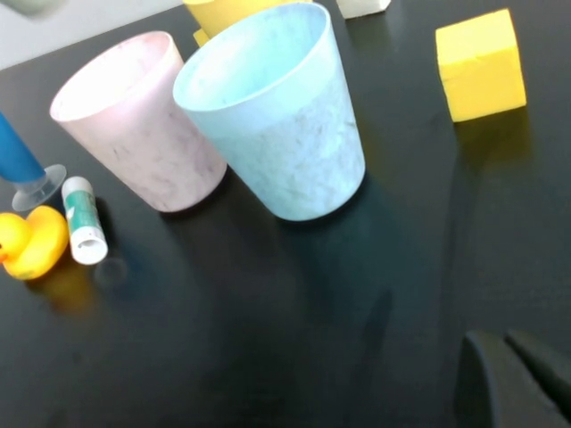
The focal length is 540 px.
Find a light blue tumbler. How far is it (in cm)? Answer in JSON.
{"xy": [278, 115], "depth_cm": 20.4}
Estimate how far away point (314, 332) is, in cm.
21.2
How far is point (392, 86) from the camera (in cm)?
29.6
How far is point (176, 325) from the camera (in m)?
0.248
